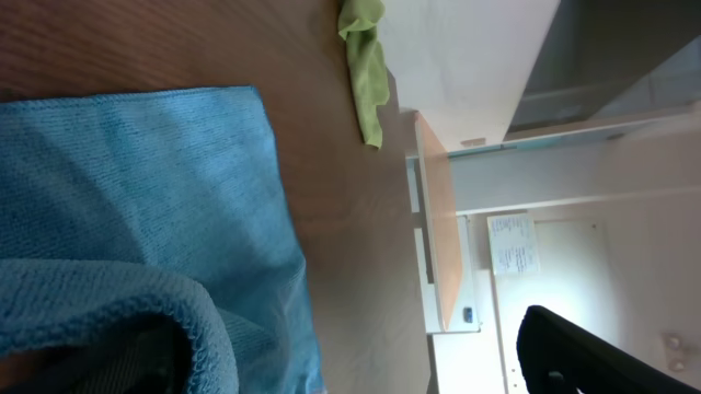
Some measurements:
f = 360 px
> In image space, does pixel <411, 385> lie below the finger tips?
Yes.
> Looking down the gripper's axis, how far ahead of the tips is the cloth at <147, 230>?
Approximately 86 millimeters.
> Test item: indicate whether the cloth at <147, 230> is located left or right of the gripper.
I'm going with left.
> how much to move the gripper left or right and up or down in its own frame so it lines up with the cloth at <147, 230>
The gripper should go 106 millimeters to the left and 24 millimeters down.
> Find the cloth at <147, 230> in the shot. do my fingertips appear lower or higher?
The fingertips are lower in the shot.
